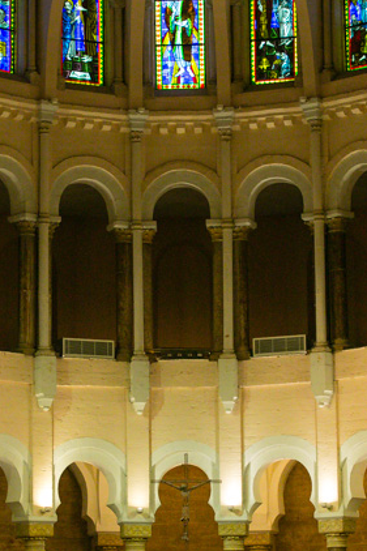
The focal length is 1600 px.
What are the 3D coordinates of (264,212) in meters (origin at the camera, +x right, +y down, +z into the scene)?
(1.83, -1.43, 36.11)

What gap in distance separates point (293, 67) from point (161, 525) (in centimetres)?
1063

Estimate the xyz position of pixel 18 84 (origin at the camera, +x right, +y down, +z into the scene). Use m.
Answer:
(-3.36, -3.90, 32.72)

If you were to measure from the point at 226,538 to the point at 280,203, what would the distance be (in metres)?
7.98

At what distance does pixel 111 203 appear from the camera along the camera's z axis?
33.1m

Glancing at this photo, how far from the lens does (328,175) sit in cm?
3255

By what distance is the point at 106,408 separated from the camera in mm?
32134

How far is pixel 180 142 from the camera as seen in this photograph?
33431mm

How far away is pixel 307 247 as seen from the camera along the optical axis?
118ft

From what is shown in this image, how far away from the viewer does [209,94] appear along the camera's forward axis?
33895mm

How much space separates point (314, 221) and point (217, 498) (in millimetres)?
5905

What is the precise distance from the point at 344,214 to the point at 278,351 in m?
3.07

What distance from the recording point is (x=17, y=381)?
31.5 m

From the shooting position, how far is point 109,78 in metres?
33.9

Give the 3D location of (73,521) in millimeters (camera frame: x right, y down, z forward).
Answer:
(-2471, 5542, 35843)

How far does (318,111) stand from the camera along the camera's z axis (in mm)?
32622

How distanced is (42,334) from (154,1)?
25.9 feet

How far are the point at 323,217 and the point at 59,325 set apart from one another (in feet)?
23.1
